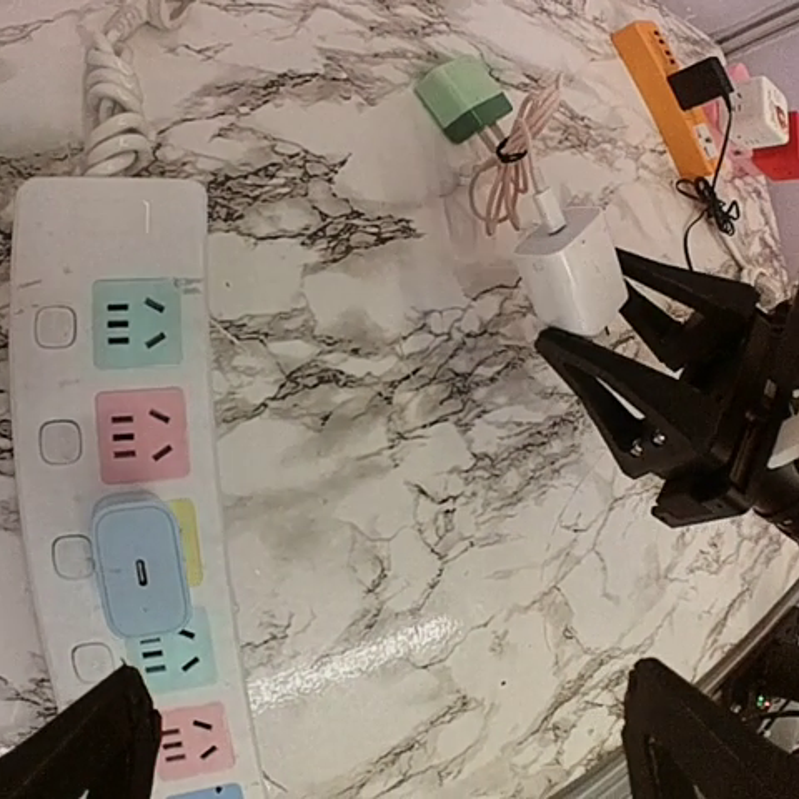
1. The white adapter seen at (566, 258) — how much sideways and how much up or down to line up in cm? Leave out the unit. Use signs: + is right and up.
6.6, 5.7
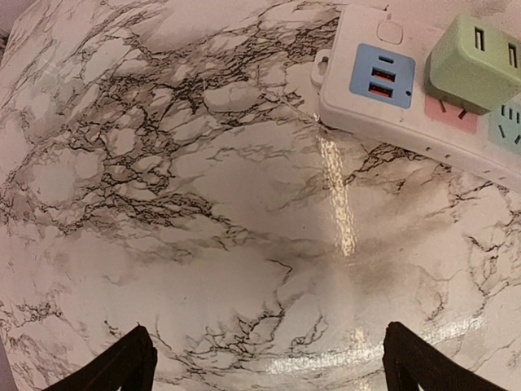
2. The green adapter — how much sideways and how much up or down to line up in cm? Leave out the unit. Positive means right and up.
8.0, 10.1
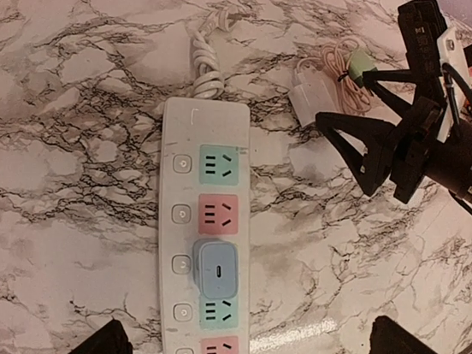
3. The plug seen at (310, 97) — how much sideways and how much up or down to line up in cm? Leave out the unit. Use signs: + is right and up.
6.5, 5.4
